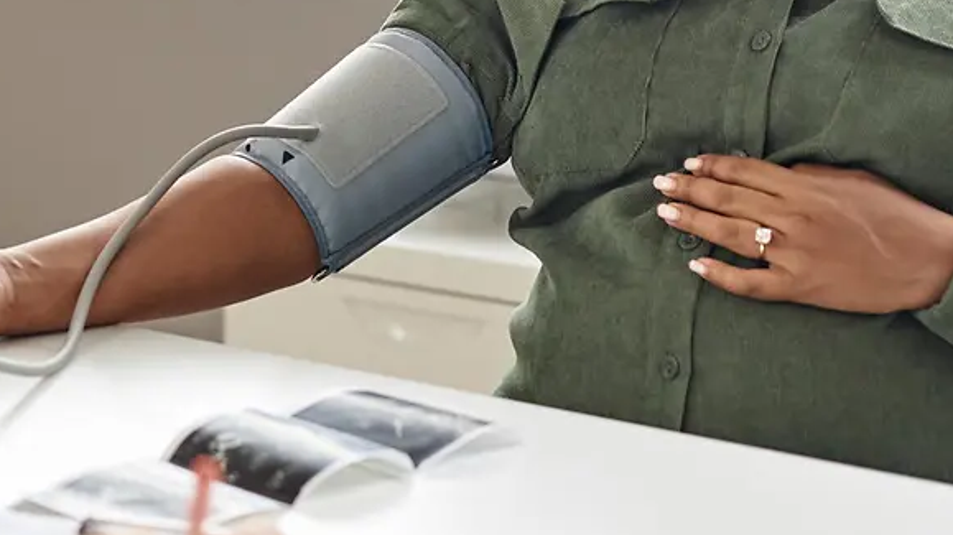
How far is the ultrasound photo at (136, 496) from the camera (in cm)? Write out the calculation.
Opposite edges: (53, 485), (281, 510)
Real size ≈ 12.2 cm
Size in pixels = √((281 − 53)² + (510 − 485)²) = 229 px
Focal length ≈ 2530 px
Depth = focal length × real size / size in pixels = 2530 × 12.2 / 229 = 134.8 cm
